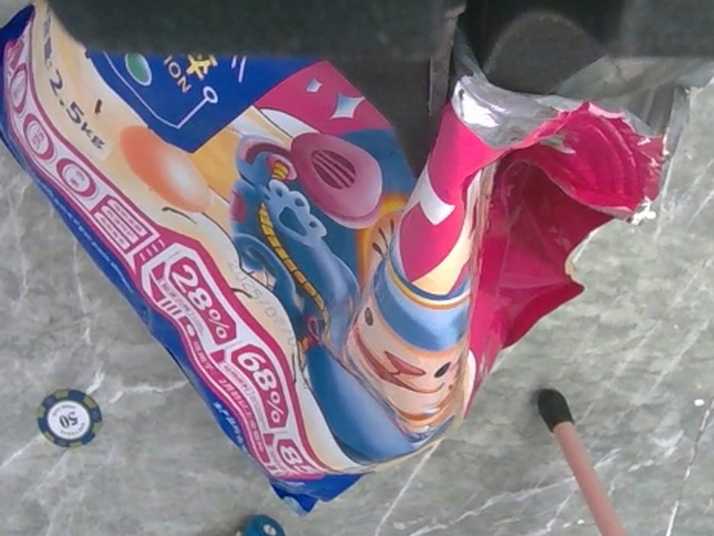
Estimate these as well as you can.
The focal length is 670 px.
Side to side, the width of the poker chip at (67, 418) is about 42 mm.
